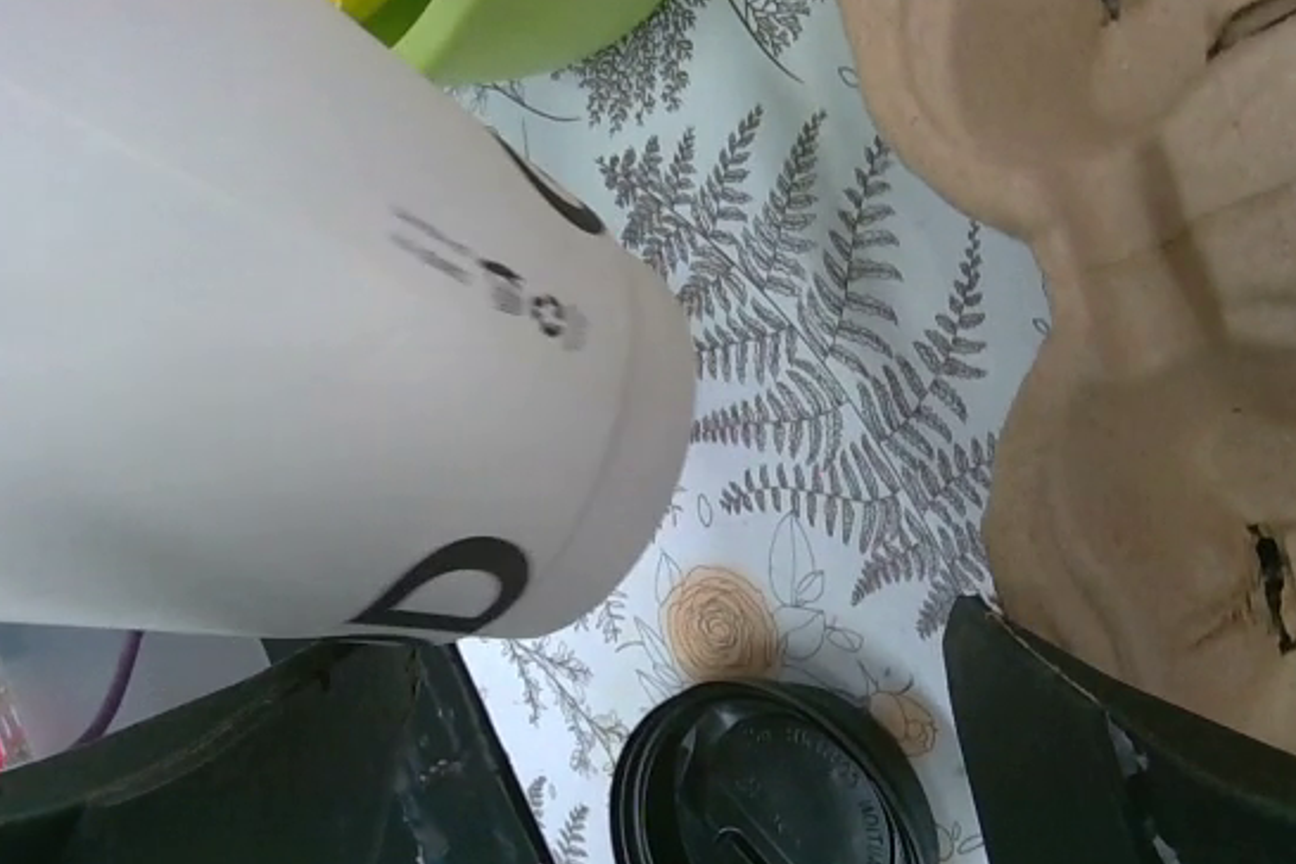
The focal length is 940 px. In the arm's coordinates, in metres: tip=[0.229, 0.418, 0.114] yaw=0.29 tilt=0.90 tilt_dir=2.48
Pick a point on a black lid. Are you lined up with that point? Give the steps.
Black lid: at (772, 817)
Where the gripper would land if lowered vertically: (919, 530)
Gap right in the picture ≈ -0.032 m
Gap up in the picture ≈ -0.080 m
Picture right, in the arm's axes = (cos(yaw), sin(yaw)) = (cos(0.29), sin(0.29)) = (0.958, 0.286)
Picture up, in the arm's axes = (-sin(yaw), cos(yaw)) = (-0.286, 0.958)
Move = gap right * picture right + gap up * picture up = -0.032 * (0.958, 0.286) + (-0.080) * (-0.286, 0.958) = (-0.008, -0.086) m
New position = tip + move = (0.229, 0.418) + (-0.008, -0.086) = (0.221, 0.332) m
Length of the move = sqrt((-0.008)^2 + (-0.086)^2) = 0.086 m
Lined up (within 0.02 m)? 0.086 >= 0.02, so no
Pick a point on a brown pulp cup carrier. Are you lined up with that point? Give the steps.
Brown pulp cup carrier: at (1204, 115)
Where the gripper would land if lowered vertically: (919, 530)
Gap right in the picture ≈ 0.065 m
Gap up in the picture ≈ 0.074 m
Picture right, in the arm's axes = (cos(yaw), sin(yaw)) = (cos(0.29), sin(0.29)) = (0.958, 0.286)
Picture up, in the arm's axes = (-sin(yaw), cos(yaw)) = (-0.286, 0.958)
Move = gap right * picture right + gap up * picture up = 0.065 * (0.958, 0.286) + 0.074 * (-0.286, 0.958) = (0.041, 0.089) m
New position = tip + move = (0.229, 0.418) + (0.041, 0.089) = (0.270, 0.507) m
Length of the move = sqrt(0.041^2 + 0.089^2) = 0.098 m
Lined up (within 0.02 m)? 0.098 >= 0.02, so no
